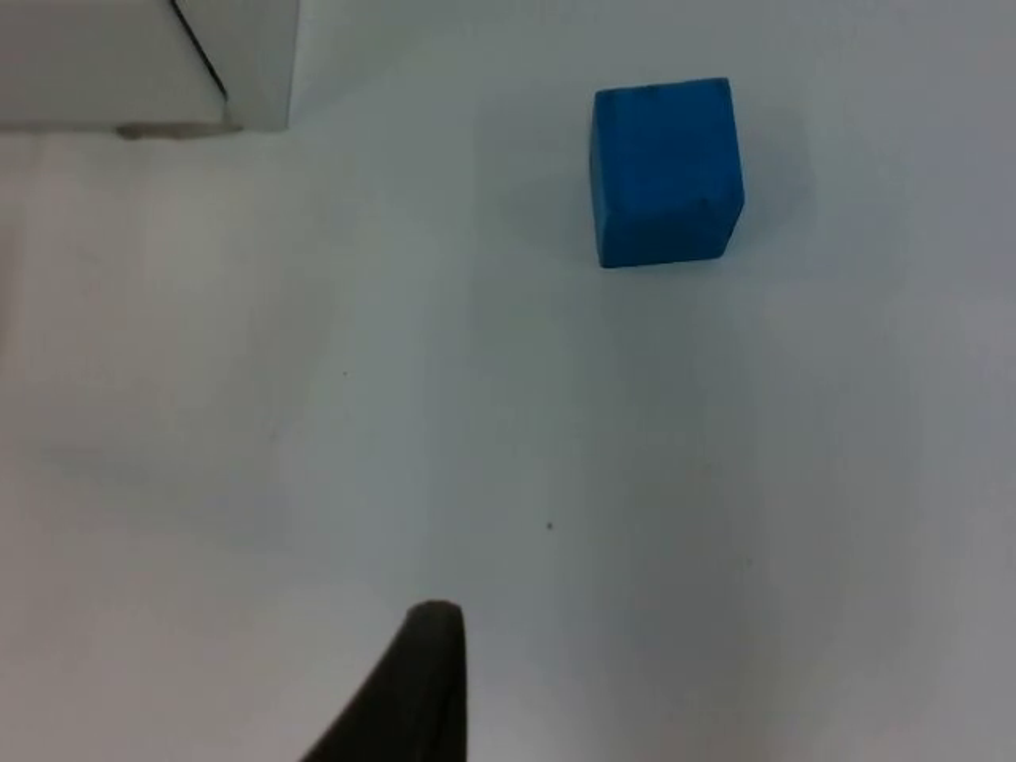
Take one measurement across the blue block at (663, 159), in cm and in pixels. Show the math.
Actual size: about 6.7 cm
Endpoints: (656, 85), (675, 262)
Size in the image = sqrt((675 - 656)^2 + (262 - 85)^2) = 178 px
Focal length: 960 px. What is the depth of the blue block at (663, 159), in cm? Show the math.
Distance from the camera = focal length * actual size / size in the image = 960 * 6.7 / 178 = 36.1 cm
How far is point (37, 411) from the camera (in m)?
0.384
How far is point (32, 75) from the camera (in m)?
0.362
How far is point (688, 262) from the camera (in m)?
0.387
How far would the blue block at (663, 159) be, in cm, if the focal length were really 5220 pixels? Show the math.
Distance from the camera = focal length * actual size / size in the image = 5220 * 6.7 / 178 = 196.5 cm
